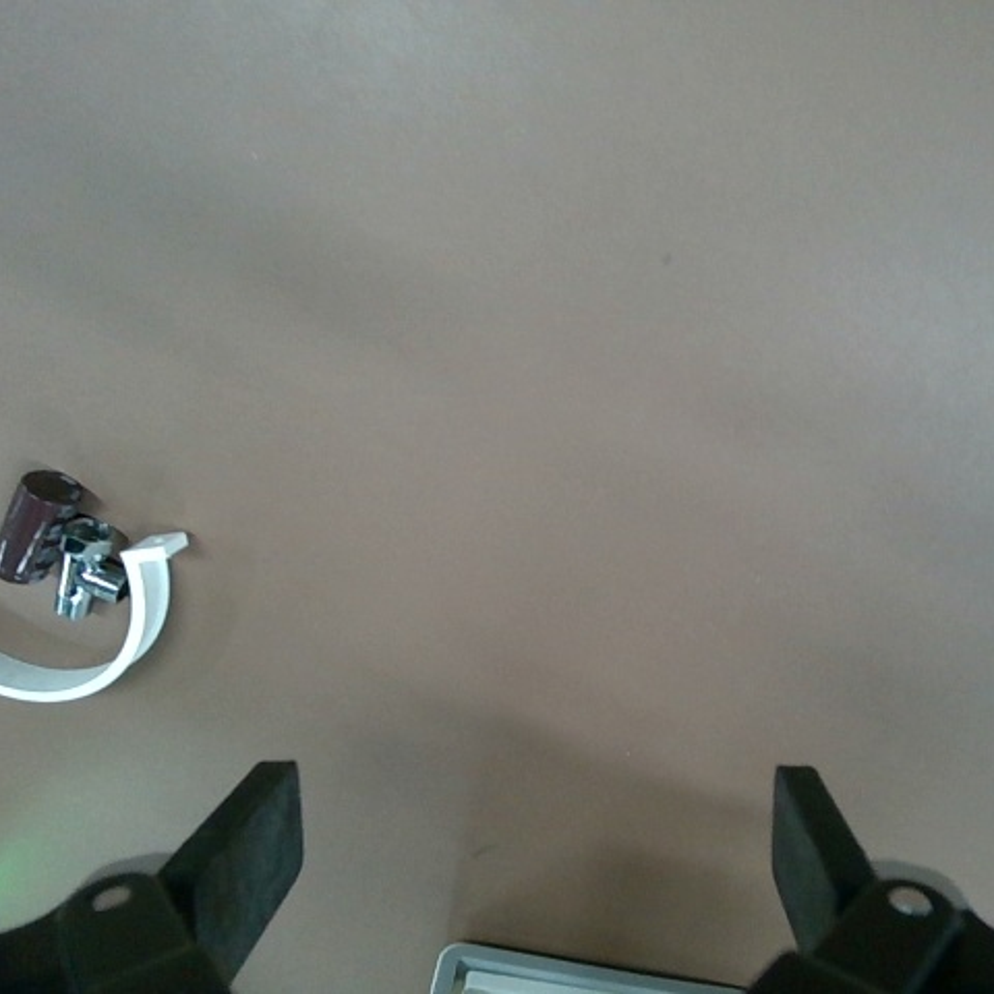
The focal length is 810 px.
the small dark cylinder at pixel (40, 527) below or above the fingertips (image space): above
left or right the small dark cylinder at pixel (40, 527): left
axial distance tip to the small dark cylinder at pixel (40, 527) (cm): 27.0
